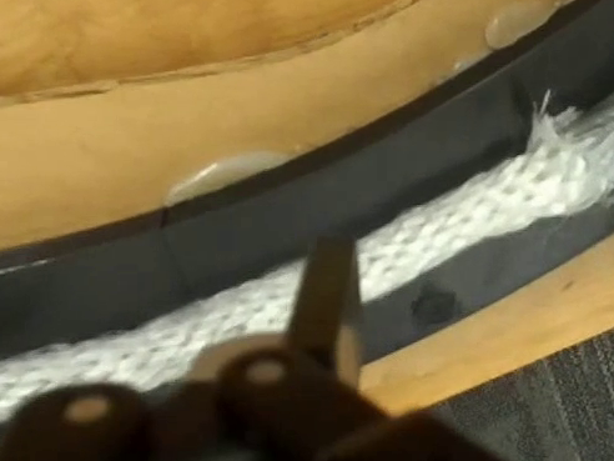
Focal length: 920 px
Operator: distance from the surface at column 211, row 277 to the surface at column 221, row 235 (inches)?
Robot: around 0.5 inches
Operator: Looking at this photo, what's the depth of the surface at column 605, row 360 (inches)?
Robot: around 45.8 inches
Operator: closer to camera: the surface at column 353, row 223 or the surface at column 471, row 372?
Robot: the surface at column 353, row 223
